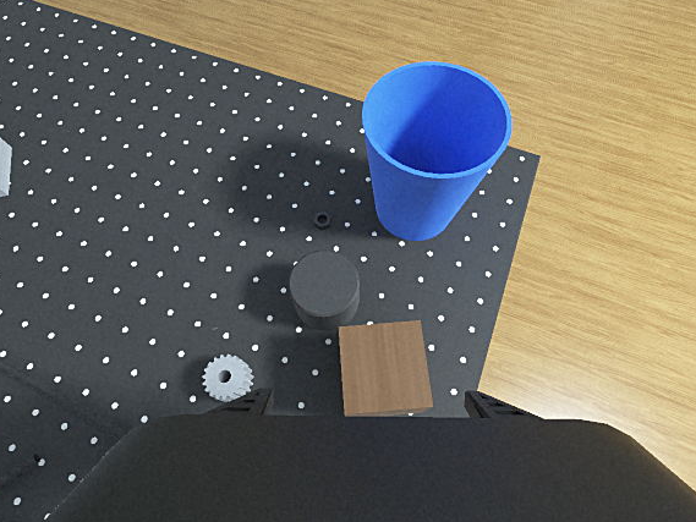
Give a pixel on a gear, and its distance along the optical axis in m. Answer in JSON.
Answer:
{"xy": [223, 374], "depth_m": 0.286}

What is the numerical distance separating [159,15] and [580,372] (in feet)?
6.06

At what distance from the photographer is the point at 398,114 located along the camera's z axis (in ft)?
0.98

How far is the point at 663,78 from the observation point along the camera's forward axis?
1446mm

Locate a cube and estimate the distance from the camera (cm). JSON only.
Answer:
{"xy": [384, 369], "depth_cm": 24.9}

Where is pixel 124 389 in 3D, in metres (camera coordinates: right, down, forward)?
(-0.155, 0.089, 0.296)

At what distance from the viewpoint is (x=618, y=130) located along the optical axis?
1.36 metres

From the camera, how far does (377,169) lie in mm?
265

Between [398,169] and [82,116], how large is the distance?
0.32m

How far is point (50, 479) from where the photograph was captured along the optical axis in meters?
0.27

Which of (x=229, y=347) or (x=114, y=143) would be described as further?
(x=114, y=143)

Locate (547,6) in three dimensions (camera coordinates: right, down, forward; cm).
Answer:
(76.1, -97.0, 159.9)

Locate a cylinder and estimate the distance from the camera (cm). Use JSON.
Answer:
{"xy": [324, 290], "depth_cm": 28.1}

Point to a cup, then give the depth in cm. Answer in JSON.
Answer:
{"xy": [431, 138], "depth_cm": 32.3}

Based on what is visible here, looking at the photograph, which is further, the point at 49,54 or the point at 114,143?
the point at 49,54

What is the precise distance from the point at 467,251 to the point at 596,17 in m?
1.75

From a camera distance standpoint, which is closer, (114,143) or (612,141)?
(114,143)

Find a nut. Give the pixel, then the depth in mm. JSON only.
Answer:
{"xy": [322, 216], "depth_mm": 346}

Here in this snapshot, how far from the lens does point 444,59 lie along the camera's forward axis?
4.898 feet

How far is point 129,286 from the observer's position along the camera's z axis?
0.33 meters

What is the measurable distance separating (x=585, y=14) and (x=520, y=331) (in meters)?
1.30

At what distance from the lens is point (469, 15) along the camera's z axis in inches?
62.33
